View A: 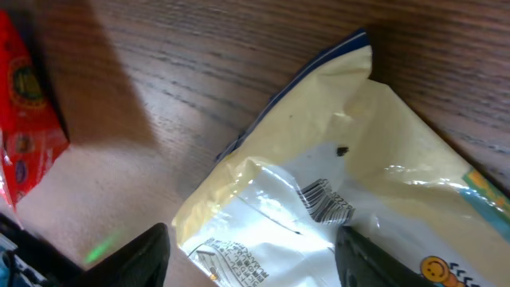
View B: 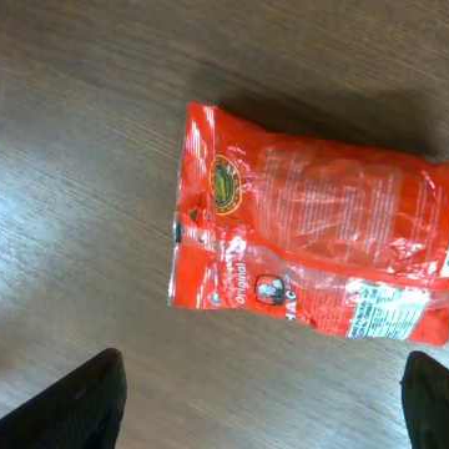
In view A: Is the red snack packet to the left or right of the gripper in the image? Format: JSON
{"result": "left"}
